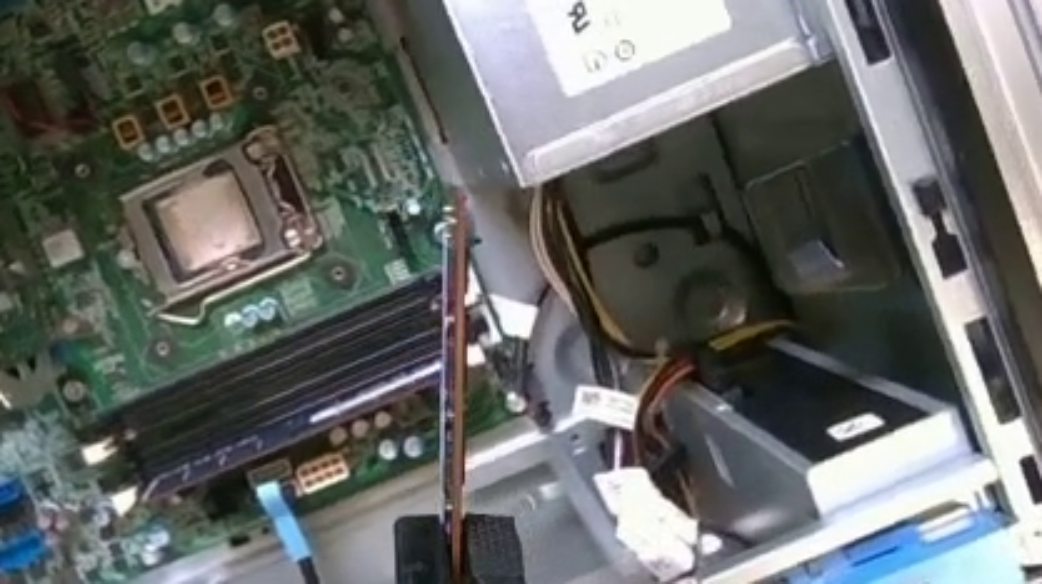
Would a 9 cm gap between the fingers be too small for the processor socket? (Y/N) N.
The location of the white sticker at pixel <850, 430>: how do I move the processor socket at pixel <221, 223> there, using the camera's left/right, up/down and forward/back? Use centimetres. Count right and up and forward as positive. [18.3, -6.1, -12.1]
